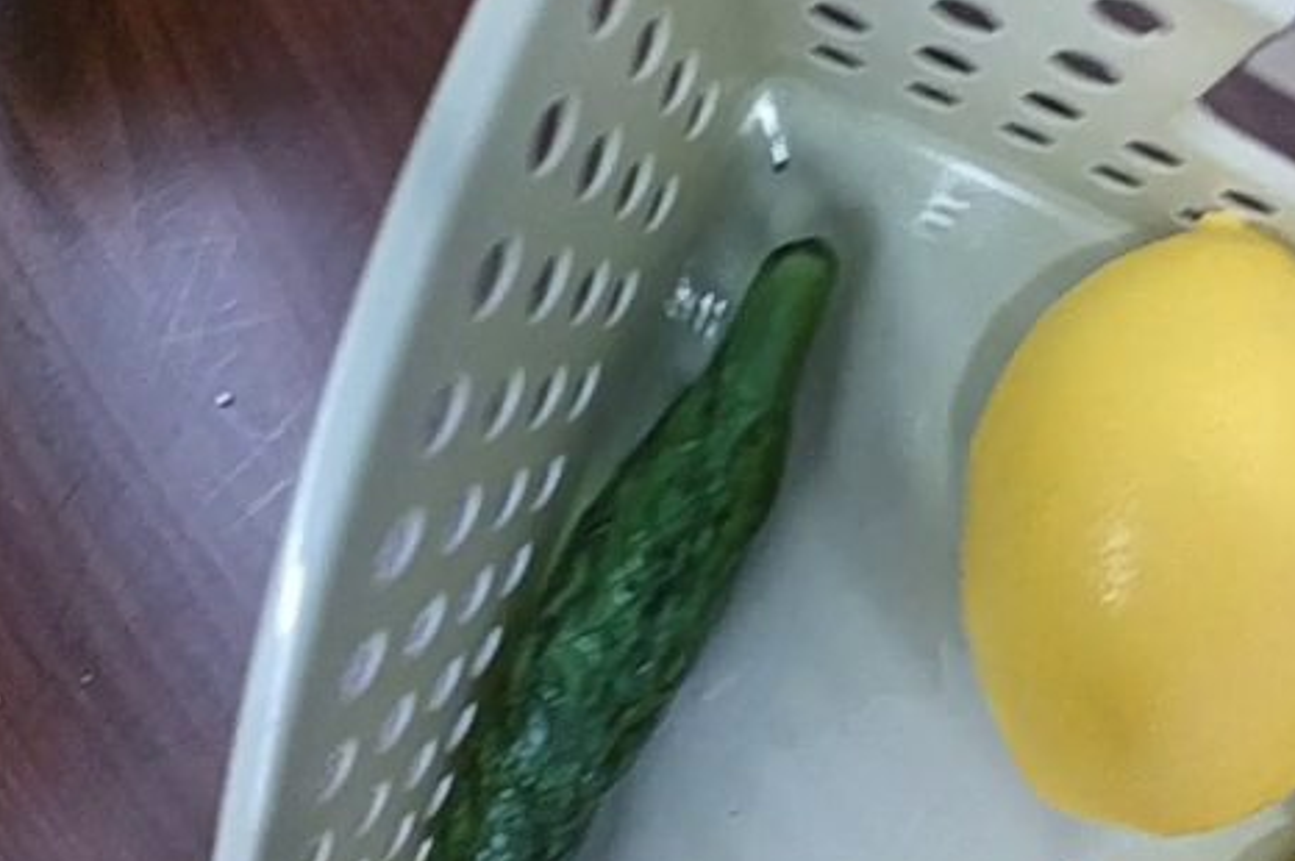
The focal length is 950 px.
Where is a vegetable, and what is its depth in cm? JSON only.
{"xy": [643, 579], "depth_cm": 13.3}
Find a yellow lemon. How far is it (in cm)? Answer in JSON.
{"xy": [1190, 581], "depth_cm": 9.8}
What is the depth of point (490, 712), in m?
0.146
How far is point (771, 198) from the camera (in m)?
0.149
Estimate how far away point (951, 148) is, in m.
0.146
